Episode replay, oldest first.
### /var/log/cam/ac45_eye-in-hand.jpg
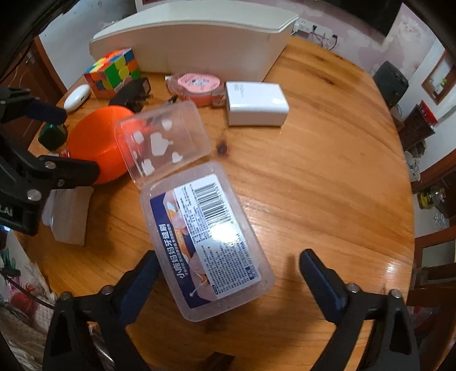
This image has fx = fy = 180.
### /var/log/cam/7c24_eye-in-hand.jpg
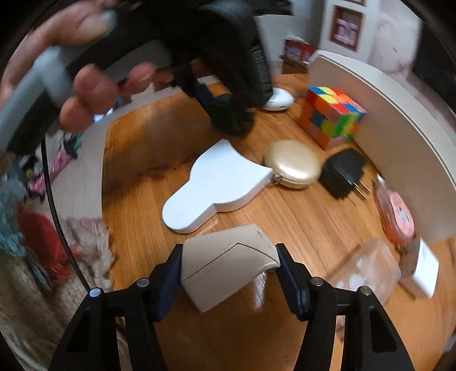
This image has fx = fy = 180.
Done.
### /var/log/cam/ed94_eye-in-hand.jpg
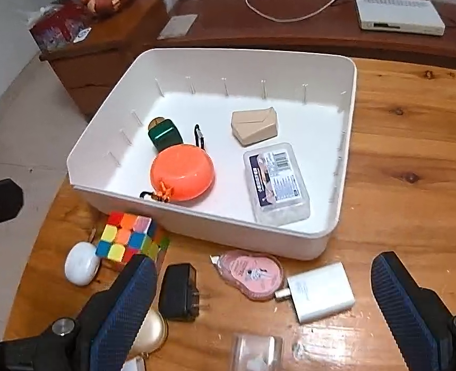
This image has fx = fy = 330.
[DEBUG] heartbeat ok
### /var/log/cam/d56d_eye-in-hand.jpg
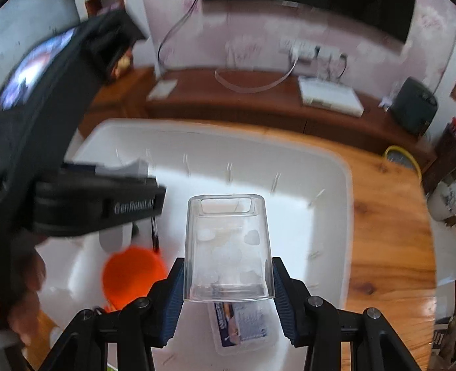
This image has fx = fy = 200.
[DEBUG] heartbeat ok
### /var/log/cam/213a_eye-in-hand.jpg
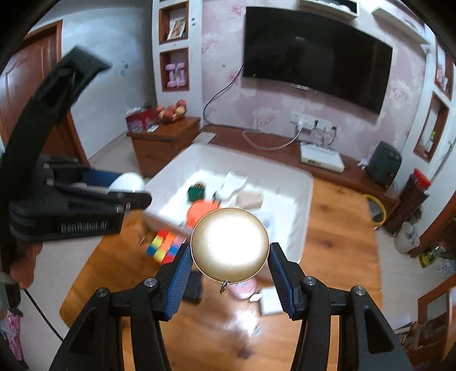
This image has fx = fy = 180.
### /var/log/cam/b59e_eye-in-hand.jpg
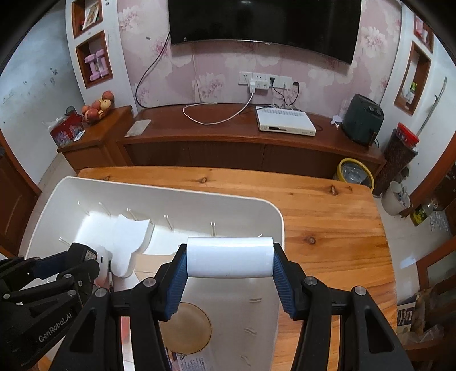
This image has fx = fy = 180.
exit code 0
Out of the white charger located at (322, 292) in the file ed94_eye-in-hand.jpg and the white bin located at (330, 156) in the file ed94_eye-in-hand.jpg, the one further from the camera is the white bin.
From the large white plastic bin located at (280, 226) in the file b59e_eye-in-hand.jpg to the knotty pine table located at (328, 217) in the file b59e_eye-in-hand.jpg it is 15.3cm.
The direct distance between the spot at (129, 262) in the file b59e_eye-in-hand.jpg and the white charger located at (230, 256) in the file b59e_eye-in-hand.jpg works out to 16.0cm.
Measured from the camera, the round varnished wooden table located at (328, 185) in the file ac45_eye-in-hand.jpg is 14.6cm away.
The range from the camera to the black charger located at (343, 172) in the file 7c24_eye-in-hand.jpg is 12.9cm.
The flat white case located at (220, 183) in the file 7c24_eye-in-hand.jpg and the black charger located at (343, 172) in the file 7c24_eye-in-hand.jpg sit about 10.6cm from each other.
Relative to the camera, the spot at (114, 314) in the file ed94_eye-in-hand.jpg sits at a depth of 8.5cm.
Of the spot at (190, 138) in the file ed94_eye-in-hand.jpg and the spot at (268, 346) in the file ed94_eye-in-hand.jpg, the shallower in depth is the spot at (268, 346) in the file ed94_eye-in-hand.jpg.
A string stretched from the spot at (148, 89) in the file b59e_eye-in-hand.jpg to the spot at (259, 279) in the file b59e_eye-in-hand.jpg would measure 129.3cm.
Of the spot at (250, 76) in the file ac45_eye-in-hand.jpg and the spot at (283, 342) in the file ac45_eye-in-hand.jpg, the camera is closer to the spot at (283, 342) in the file ac45_eye-in-hand.jpg.
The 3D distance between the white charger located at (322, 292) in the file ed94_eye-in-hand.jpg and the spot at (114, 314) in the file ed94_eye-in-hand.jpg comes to 23.8cm.
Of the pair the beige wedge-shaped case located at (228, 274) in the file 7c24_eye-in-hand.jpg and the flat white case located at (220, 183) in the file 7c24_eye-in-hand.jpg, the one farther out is the flat white case.
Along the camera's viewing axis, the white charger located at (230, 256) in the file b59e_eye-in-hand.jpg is 9.7cm out.
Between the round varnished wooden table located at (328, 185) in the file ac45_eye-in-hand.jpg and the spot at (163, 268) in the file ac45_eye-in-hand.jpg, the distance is 15.0cm.
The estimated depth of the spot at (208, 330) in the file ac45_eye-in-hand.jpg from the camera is 10.5cm.
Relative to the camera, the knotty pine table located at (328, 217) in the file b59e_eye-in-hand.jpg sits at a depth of 24.9cm.
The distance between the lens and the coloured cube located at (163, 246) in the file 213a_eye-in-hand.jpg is 27.4cm.
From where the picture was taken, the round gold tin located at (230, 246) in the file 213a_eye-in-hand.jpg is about 10.9cm away.
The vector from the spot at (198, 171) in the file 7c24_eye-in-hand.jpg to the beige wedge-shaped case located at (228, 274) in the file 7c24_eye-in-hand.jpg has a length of 8.1cm.
